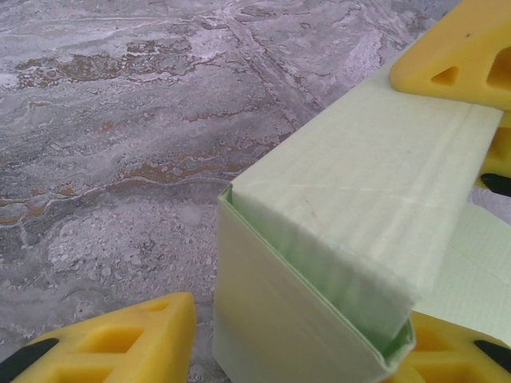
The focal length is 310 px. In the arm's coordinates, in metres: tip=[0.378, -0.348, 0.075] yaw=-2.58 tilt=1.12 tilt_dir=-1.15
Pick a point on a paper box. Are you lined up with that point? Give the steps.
Paper box: at (319, 263)
Going straight down, the gripper lands at: (263, 309)
Error right in the picture ~ -0.003 m
Error up in the picture ~ -0.006 m, ignoring height (the point only appears above the landing spot because of the viewpoint)
Picture right, in the arm's axes = (cos(yaw), sin(yaw)) = (cos(-2.58), sin(-2.58)) = (-0.846, -0.533)
Picture up, in the arm's axes = (-sin(yaw), cos(yaw)) = (0.533, -0.846)
Move = error right * picture right + error up * picture up = -0.003 * (-0.846, -0.533) + (-0.006) * (0.533, -0.846) = (-0.001, 0.007) m
New position = tip + move = (0.378, -0.348) + (-0.001, 0.007) = (0.377, -0.341) m
Distance to move = sqrt((-0.001)**2 + 0.007**2) = 0.007 m
Lined up (within 0.02 m)? 0.007 < 0.02, so yes
